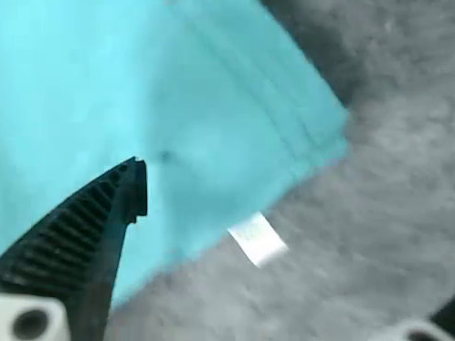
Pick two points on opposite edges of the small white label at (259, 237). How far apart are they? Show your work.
True size ≈ 1.5 cm
Edge pixels: (243, 250), (273, 228)
Size in the image = √((273 − 243)² + (250 − 228)²) = 37 px
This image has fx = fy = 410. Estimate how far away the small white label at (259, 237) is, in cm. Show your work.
Distance from the camera = focal length × true size / size in the image = 410 × 1.5 / 37 = 16.6 cm
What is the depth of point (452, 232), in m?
0.14
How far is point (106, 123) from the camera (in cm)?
14.5
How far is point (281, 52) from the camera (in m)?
0.13
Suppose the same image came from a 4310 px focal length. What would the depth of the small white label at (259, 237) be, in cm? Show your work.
Distance from the camera = focal length × true size / size in the image = 4310 × 1.5 / 37 = 174.7 cm
